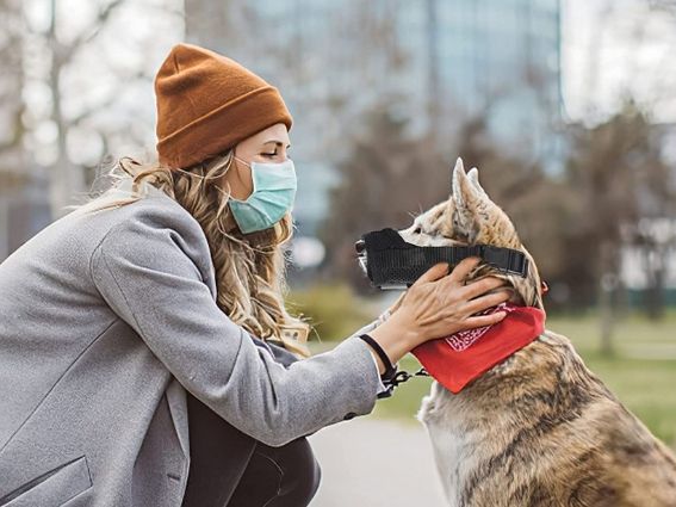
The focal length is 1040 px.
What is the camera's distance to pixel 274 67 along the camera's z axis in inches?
1163

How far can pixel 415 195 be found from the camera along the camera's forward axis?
37658 mm

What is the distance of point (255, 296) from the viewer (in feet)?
11.3

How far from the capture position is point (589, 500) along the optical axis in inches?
110

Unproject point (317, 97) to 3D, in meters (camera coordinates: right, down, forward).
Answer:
(-0.79, -6.08, 40.34)

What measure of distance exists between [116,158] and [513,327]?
1.35 meters

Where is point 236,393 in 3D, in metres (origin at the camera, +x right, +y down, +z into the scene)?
(-0.27, 0.37, 2.73)

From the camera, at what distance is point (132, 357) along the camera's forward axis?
2.81m

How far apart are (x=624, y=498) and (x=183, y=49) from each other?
180 cm

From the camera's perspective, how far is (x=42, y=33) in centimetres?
1879

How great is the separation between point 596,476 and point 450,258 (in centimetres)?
72

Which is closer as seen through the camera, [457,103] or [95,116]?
[95,116]

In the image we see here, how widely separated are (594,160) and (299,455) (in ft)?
98.3

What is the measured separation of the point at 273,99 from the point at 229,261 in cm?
52

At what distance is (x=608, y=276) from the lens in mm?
34161

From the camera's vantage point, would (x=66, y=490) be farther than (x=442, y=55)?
No

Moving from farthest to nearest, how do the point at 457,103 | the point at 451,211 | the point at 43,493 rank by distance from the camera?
the point at 457,103 → the point at 451,211 → the point at 43,493

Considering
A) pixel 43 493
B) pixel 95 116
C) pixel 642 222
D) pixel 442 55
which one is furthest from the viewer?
pixel 442 55

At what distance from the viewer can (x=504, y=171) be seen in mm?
36660

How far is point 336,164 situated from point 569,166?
10846mm

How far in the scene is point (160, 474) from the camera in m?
2.78

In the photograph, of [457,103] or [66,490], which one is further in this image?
[457,103]

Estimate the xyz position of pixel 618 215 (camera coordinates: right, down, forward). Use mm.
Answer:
(9119, -1242, 33724)
